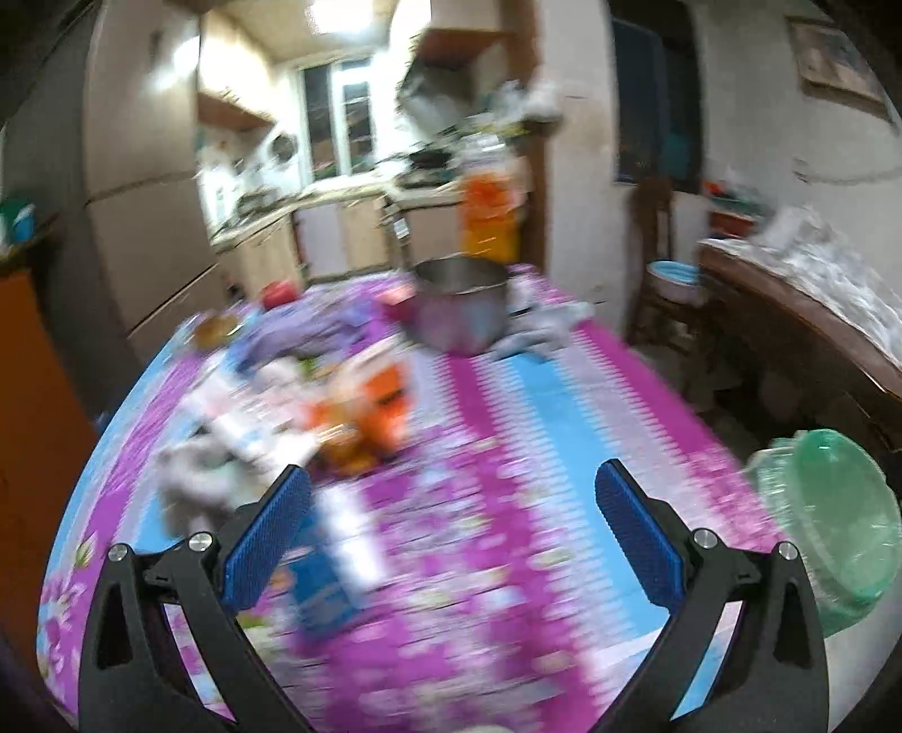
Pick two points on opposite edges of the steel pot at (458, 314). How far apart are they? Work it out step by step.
True span ≈ 11.0 cm
Edge pixels: (413, 304), (507, 306)
Apparent span = √((507 − 413)² + (306 − 304)²) = 94 px
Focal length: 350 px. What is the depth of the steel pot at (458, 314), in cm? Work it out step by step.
Depth = focal length × true span ÷ apparent span = 350 × 11.0 ÷ 94 = 41.0 cm
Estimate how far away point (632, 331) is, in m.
1.56
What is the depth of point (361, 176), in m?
2.85
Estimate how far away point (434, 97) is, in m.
1.62
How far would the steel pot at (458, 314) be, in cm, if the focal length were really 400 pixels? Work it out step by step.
Depth = focal length × true span ÷ apparent span = 400 × 11.0 ÷ 94 = 46.8 cm
